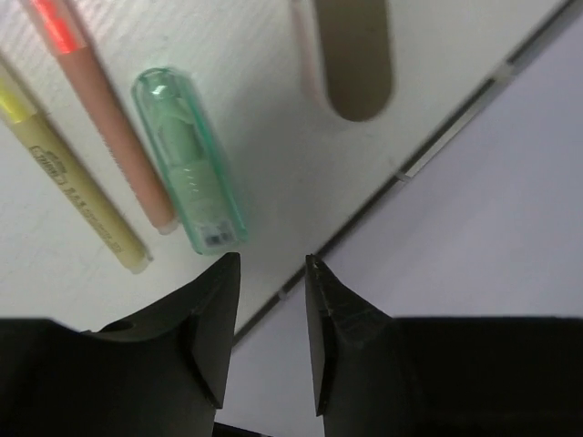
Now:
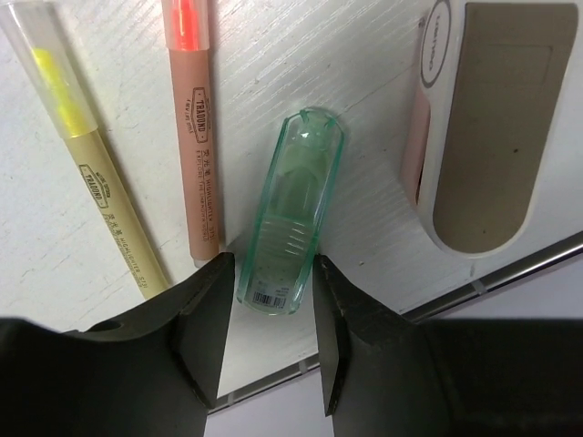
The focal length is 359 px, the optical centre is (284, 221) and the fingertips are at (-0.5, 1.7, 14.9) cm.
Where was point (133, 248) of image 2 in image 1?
[100, 216]
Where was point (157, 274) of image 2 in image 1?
[127, 237]
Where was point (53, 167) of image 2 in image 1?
[6, 164]
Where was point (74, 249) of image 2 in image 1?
[46, 241]
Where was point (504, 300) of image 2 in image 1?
[425, 182]
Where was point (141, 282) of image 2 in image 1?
[116, 248]
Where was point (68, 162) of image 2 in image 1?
[19, 151]
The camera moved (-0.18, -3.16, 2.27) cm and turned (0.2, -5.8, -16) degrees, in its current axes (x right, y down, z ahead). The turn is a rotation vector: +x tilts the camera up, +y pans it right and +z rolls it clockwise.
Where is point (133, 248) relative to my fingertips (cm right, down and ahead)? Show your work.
Match in image 1: (100, 216)
Lens distortion: small
Corrected for the turn = (100, 216) rotated by (-0.2, 5.8, 16) degrees = (151, 174)
Disparity in y = 174 − 248 = -74 px
Pixels from centre = 174 − 221 = -47 px
Depth = (focal length × move down − pixels from centre × move ahead) ÷ disparity = (359 × (-3.16) − (-47) × 2.27) ÷ (-74) = (-1134.44 − (-106.69)) ÷ (-74) = -1027.75 ÷ (-74) = 13.9 cm
Right of the camera = (x − centre x) × depth ÷ focal length = (133 − 284) × 13.9 ÷ 359 = -5.8 cm
Down from the camera = (y − centre y) × depth ÷ focal length = (248 − 221) × 13.9 ÷ 359 = 1.0 cm
Offset = (right, down, depth) − fingertips = (-5.8, 1.0, 13.9) − (-0.5, 1.7, 14.9) = (-5.3, -0.7, -1.0) cm
Is that point where the fingertips would close? no
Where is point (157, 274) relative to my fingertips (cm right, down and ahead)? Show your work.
Match in image 1: (127, 237)
Lens distortion: small
Corrected for the turn = (127, 237) rotated by (-0.2, 5.8, 16) degrees = (170, 200)
Disparity in y = 200 − 274 = -74 px
Pixels from centre = 200 − 221 = -21 px
Depth = (focal length × move down − pixels from centre × move ahead) ÷ disparity = (359 × (-3.16) − (-21) × 2.27) ÷ (-74) = (-1134.44 − (-47.67)) ÷ (-74) = -1086.77 ÷ (-74) = 14.7 cm
Right of the camera = (x − centre x) × depth ÷ focal length = (157 − 284) × 14.7 ÷ 359 = -5.2 cm
Down from the camera = (y − centre y) × depth ÷ focal length = (274 − 221) × 14.7 ÷ 359 = 2.2 cm
Offset = (right, down, depth) − fingertips = (-5.2, 2.2, 14.7) − (-0.5, 1.7, 14.9) = (-4.7, 0.5, -0.2) cm
Is that point where the fingertips would close? maybe
